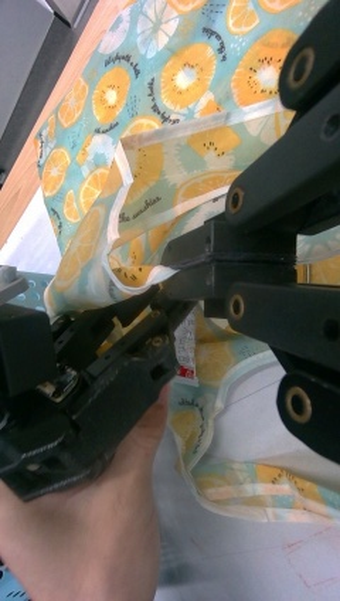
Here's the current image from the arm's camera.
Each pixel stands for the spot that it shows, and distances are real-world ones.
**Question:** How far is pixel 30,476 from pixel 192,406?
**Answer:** ~13.9 cm

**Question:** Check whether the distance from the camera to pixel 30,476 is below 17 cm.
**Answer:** yes

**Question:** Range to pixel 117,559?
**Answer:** ~13.8 cm

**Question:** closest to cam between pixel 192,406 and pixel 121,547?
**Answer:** pixel 121,547

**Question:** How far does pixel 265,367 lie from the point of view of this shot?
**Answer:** ~20.2 cm

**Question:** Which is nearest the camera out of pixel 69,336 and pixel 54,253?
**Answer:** pixel 69,336

